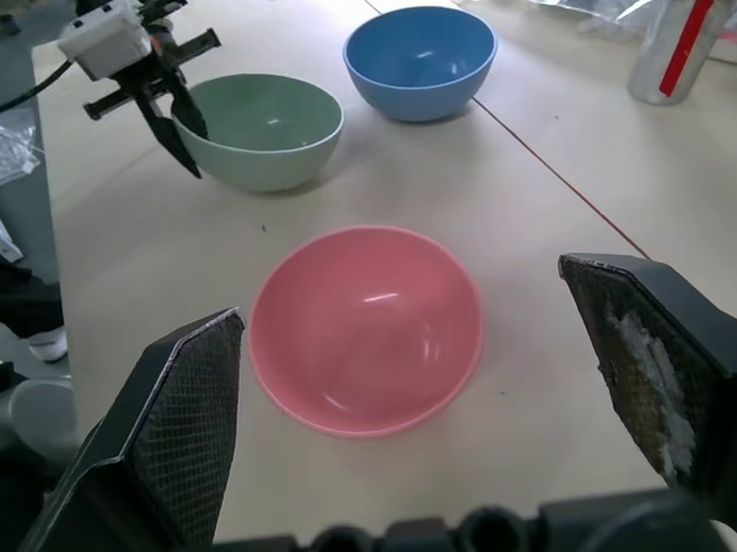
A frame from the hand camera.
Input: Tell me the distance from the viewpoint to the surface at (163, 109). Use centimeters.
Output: 44.3 centimeters.
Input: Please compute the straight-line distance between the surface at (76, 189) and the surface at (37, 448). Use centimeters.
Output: 23.3 centimeters.
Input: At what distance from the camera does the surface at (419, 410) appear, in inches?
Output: 10.2 inches.
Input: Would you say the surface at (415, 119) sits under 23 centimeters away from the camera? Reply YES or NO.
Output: NO.
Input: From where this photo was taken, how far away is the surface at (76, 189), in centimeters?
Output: 41.0 centimeters.
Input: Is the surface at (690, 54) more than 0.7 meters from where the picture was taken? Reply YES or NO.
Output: NO.
